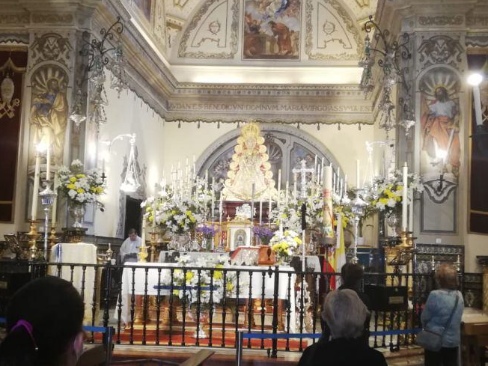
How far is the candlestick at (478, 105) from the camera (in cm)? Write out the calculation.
Opposite edges: (475, 85), (480, 126)
Real span ~ 33.1 cm
Apparent span = sqrt((480 - 475)**2 + (126 - 85)**2) = 41 px
Focal length ~ 580 px
Distance from the camera = focal length * real span / apparent span = 580 * 33.1 / 41 = 468.2 cm
